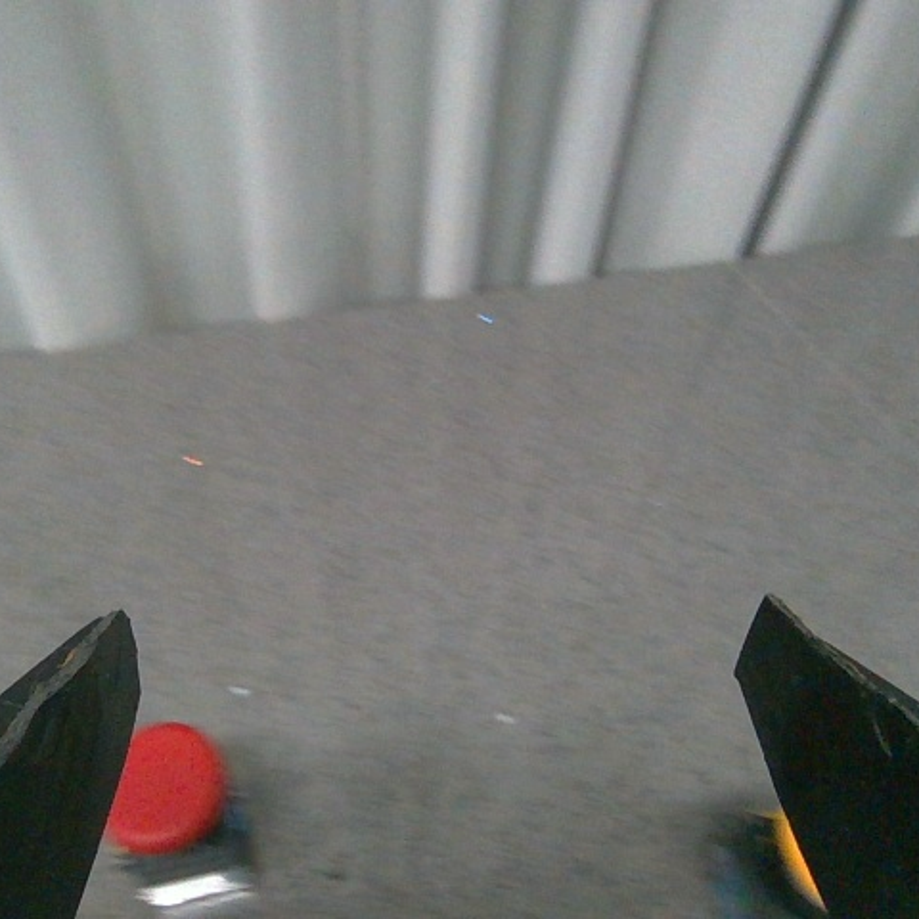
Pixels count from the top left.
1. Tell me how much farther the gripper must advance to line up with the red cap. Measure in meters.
It's 0.062 m.
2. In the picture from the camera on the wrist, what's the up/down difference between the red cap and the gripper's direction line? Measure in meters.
Just 0.125 m down.
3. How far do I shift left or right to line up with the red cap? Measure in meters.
For the red cap: 0.064 m left.
